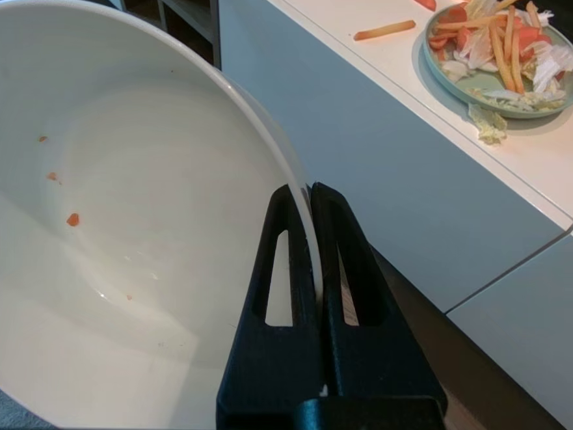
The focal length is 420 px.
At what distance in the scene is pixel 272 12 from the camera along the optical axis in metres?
0.575

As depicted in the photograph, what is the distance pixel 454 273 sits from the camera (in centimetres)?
61.1

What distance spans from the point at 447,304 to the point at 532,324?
0.456 feet

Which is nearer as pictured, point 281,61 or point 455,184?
point 455,184

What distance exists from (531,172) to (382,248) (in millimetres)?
302

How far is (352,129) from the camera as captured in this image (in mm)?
593

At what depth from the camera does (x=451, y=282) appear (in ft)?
2.067

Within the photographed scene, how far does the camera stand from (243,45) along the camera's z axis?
0.681m

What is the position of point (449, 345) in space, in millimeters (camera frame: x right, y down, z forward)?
(303, 242, 787)

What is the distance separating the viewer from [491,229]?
50.5 cm

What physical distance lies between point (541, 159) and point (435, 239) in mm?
176

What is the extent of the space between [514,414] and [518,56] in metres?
0.599

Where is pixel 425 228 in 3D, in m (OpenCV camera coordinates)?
(0.197, 0.019, 0.599)

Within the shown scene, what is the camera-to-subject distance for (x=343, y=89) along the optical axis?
0.556 meters

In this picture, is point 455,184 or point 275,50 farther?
point 275,50

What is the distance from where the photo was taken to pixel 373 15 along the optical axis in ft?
1.863

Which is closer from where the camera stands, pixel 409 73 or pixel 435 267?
pixel 409 73
